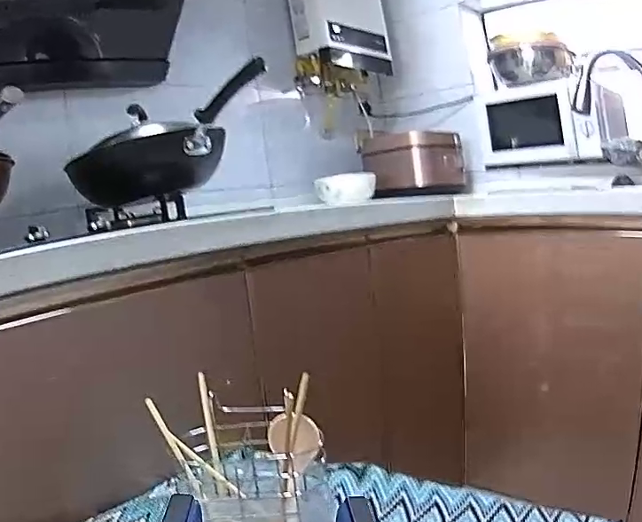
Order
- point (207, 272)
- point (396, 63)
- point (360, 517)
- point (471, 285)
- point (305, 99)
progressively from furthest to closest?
1. point (396, 63)
2. point (305, 99)
3. point (471, 285)
4. point (207, 272)
5. point (360, 517)

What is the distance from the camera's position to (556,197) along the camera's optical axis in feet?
3.424

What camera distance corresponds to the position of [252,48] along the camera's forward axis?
156.2cm

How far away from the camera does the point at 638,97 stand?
4.313 feet

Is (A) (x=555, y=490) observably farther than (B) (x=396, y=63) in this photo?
No

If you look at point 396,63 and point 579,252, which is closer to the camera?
point 579,252

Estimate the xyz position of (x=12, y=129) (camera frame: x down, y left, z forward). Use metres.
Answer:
(-0.326, 0.669, 1.064)

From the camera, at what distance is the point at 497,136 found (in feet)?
5.465

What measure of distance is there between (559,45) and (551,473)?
1223 mm

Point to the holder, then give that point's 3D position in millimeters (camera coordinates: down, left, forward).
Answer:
(263,519), at (229, 49, 448)

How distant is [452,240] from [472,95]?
73.6cm

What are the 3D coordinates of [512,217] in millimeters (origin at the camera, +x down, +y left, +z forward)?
(-103, -406, 1122)

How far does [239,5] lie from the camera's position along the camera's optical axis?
1533mm

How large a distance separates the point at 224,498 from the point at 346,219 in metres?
0.591

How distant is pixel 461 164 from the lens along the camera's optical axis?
166.7 cm

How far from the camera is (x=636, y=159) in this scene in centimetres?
132.8

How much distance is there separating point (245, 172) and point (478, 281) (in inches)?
27.91

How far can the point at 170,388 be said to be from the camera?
27.58 inches
